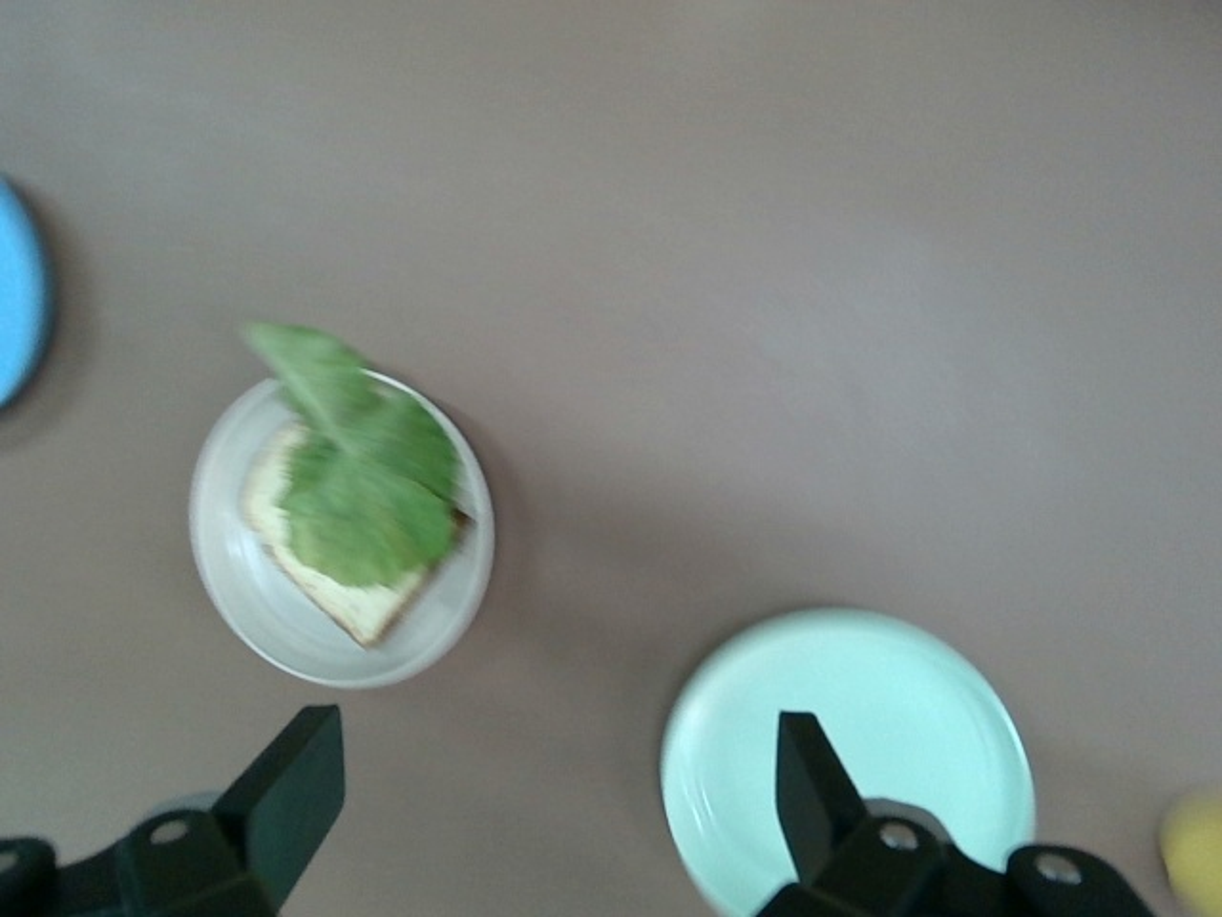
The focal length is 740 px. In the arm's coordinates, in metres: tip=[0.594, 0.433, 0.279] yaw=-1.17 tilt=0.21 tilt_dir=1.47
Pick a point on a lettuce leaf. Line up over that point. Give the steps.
Lettuce leaf: pixel (367, 501)
Going straight down, the gripper lands at: (680, 553)
Gap right in the image ≈ -0.184 m
Gap up in the image ≈ 0.034 m
Image right, in the arm's axes = (cos(yaw), sin(yaw)) = (cos(-1.17), sin(-1.17)) = (0.390, -0.921)
Image up, in the arm's axes = (-sin(yaw), cos(yaw)) = (0.921, 0.390)
Move = gap right × image right + gap up × image up = -0.184 × (0.390, -0.921) + 0.034 × (0.921, 0.390) = (-0.040, 0.183) m
New position = tip + move = (0.594, 0.433) + (-0.040, 0.183) = (0.554, 0.616) m
Length of the move = √((-0.040)² + 0.183²) = 0.187 m
Already lined up (within 0.02 m)? 0.187 ≥ 0.02, so no
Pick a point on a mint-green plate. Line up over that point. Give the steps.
Mint-green plate: pixel (923, 734)
Going straight down, the gripper lands at: (680, 553)
Gap right in the image ≈ 0.137 m
Gap up in the image ≈ -0.100 m
Image right, in the arm's axes = (cos(yaw), sin(yaw)) = (cos(-1.17), sin(-1.17)) = (0.390, -0.921)
Image up, in the arm's axes = (-sin(yaw), cos(yaw)) = (0.921, 0.390)
Move = gap right × image right + gap up × image up = 0.137 × (0.390, -0.921) + (-0.100) × (0.921, 0.390) = (-0.039, -0.165) m
New position = tip + move = (0.594, 0.433) + (-0.039, -0.165) = (0.555, 0.268) m
Length of the move = √((-0.039)² + (-0.165)²) = 0.170 m
Already lined up (within 0.02 m)? 0.170 ≥ 0.02, so no
